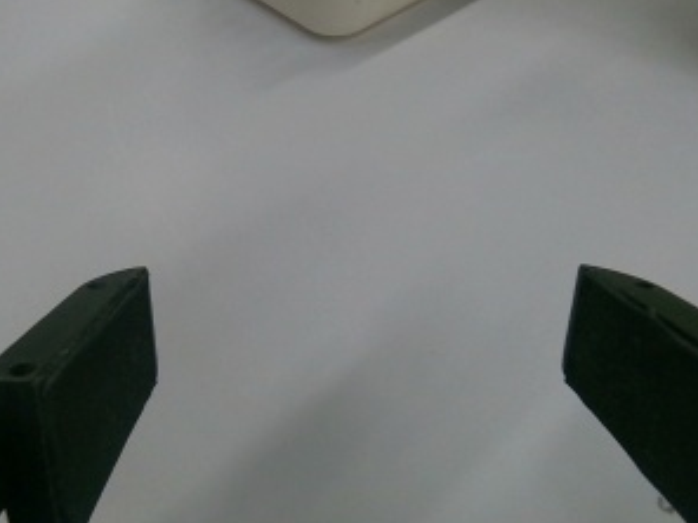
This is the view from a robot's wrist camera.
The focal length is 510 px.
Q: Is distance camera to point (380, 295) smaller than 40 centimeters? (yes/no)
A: yes
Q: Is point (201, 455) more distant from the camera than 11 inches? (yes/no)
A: no
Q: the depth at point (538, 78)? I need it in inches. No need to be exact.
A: Estimated at 10 inches.
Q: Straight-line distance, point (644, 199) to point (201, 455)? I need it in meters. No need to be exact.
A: ~0.18 meters
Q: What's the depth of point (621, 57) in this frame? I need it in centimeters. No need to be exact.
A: Its depth is about 26 centimeters.
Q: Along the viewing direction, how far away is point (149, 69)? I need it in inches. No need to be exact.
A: 10 inches from the camera.
